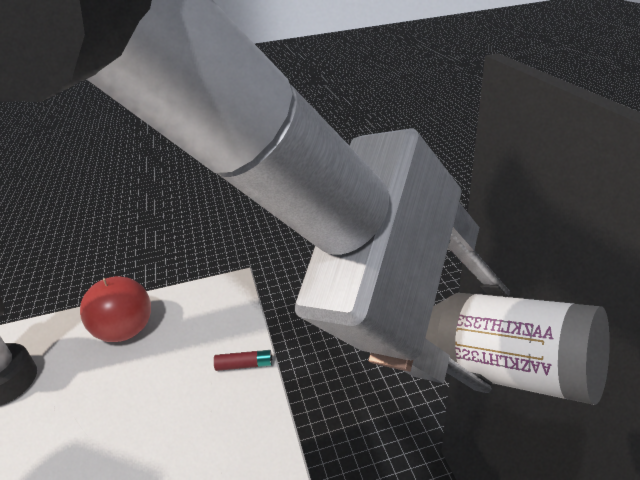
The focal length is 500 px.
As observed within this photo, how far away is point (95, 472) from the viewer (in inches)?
19.00

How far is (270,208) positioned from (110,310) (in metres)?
0.463

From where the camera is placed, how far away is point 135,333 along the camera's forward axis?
2.007 ft

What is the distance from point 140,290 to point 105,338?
6.8 cm

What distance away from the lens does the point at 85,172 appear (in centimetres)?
263.6

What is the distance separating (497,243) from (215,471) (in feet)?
1.636

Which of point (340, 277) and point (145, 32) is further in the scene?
point (340, 277)

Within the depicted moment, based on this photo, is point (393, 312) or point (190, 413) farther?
point (190, 413)

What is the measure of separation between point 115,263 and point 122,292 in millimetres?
1451

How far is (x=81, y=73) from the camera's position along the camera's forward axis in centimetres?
11.6

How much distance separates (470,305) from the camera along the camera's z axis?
0.339 m

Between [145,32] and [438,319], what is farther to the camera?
[438,319]

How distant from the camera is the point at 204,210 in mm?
2215

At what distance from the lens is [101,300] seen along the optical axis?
1.918 ft

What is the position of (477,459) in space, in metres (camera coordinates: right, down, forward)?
(0.313, 0.436, 0.990)

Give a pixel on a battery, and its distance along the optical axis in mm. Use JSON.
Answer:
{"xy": [242, 360], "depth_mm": 565}

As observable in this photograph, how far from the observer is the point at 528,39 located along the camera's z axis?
4097 millimetres

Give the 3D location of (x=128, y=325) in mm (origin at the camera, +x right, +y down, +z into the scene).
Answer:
(-228, 102, 593)
